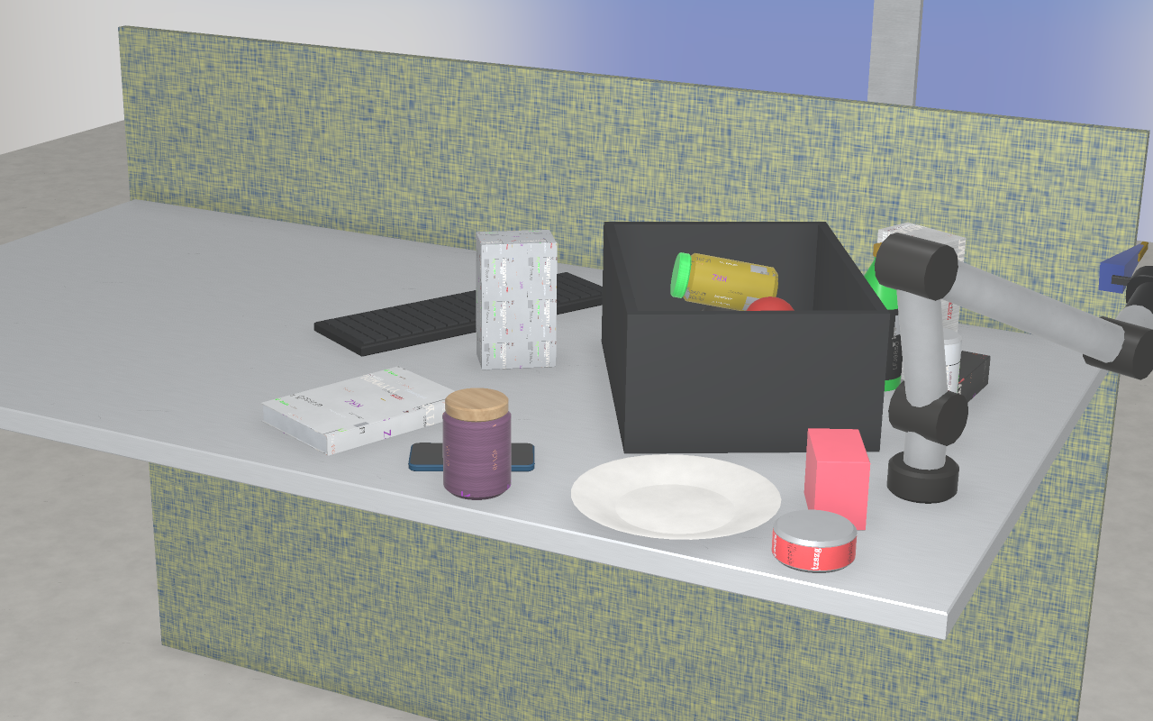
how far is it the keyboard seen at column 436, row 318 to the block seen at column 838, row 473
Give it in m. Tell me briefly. Approximately 0.80 meters.
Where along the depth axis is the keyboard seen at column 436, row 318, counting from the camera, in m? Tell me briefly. Close to 2.50 meters.
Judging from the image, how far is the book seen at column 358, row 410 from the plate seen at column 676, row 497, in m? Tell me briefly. About 0.42 meters apart.
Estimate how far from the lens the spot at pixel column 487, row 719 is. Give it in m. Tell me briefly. About 3.16 meters from the camera.
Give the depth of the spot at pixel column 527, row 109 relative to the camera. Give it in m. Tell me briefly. The spot at pixel column 527, row 109 sits about 2.77 meters away.
